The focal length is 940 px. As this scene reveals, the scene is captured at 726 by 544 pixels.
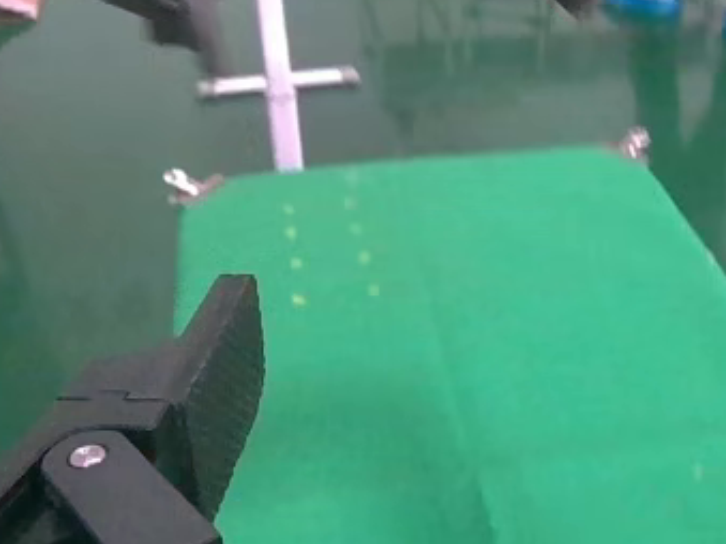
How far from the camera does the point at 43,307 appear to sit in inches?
82.64

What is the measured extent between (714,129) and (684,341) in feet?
6.317

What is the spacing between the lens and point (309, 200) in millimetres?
1224

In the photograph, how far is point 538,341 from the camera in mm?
940

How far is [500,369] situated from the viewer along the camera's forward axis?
0.918m

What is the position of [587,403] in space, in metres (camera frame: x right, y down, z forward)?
(0.212, 0.124, 0.860)

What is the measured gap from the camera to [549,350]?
0.926m

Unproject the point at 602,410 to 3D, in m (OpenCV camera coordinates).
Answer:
(0.224, 0.129, 0.850)

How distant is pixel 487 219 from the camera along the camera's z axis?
3.706 ft

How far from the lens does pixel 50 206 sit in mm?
2440

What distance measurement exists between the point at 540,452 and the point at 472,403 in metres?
0.090

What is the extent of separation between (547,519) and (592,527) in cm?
3.8

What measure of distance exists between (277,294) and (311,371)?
14.1 centimetres

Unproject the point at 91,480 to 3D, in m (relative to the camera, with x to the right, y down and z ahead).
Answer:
(-0.028, 0.022, 0.102)

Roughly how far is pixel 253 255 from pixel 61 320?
104.7 cm

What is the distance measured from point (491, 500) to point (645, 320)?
0.913 feet

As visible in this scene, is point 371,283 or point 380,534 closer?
point 380,534

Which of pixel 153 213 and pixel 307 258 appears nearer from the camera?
pixel 307 258

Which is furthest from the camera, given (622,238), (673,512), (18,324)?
(18,324)

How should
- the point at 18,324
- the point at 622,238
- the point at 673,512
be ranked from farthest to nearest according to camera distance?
the point at 18,324 > the point at 622,238 > the point at 673,512

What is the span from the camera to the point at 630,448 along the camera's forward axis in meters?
0.807

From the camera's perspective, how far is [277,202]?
122.9 centimetres

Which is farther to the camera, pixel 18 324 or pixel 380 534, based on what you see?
pixel 18 324
